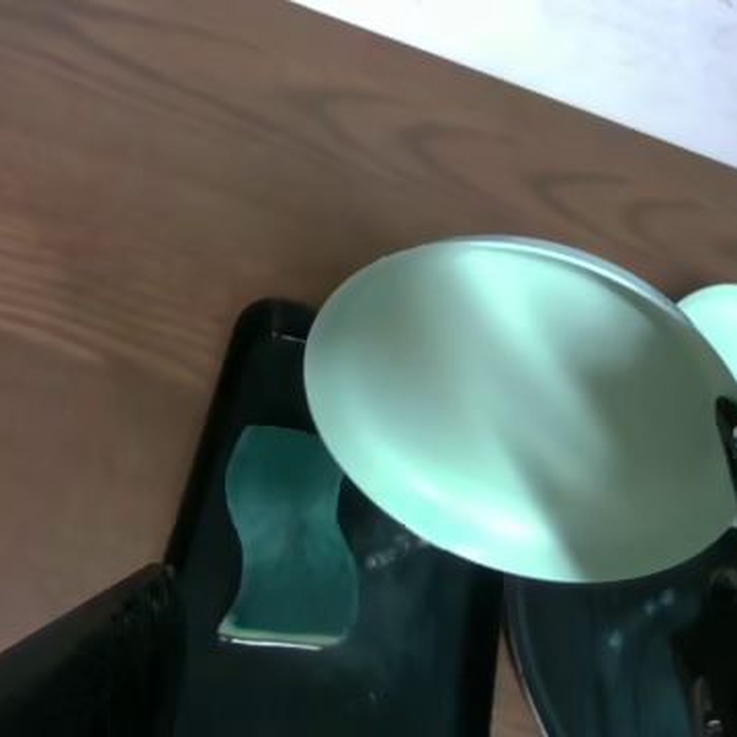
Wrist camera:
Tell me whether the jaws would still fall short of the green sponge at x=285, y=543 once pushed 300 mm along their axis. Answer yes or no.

no

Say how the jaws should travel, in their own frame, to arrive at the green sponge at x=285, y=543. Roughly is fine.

Go 9 cm to the left, 19 cm down and 23 cm forward.

